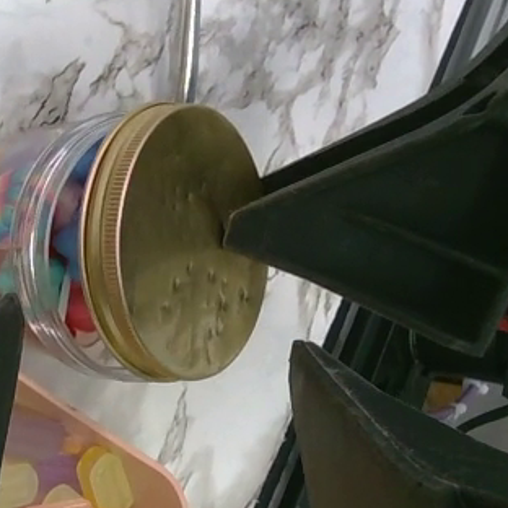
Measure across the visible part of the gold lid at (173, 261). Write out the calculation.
True span: about 7.8 cm
Edges: (166, 104), (180, 380)
Apparent span = sqrt((180 - 166)^2 + (380 - 104)^2) = 276 px
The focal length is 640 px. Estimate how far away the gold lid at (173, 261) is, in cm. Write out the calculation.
Depth = focal length * true span / apparent span = 640 * 7.8 / 276 = 18.1 cm
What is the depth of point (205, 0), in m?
0.28
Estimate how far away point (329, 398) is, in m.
0.11
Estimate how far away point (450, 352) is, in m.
0.39
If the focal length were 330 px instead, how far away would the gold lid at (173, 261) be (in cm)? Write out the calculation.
Depth = focal length * true span / apparent span = 330 * 7.8 / 276 = 9.3 cm
